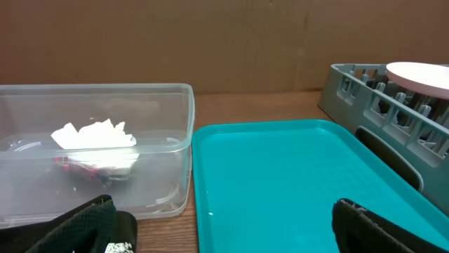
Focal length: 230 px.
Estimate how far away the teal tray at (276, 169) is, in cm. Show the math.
Physical size ≈ 30.4 cm
Edge pixels: (195, 189), (407, 183)
Size in the image = √((407 - 195)² + (189 - 183)²) = 212 px
Depth = focal length × physical size / size in the image = 230 × 30.4 / 212 = 33.0 cm
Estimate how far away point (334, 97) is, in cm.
52.1
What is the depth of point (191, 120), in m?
0.281
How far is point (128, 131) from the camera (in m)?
0.409
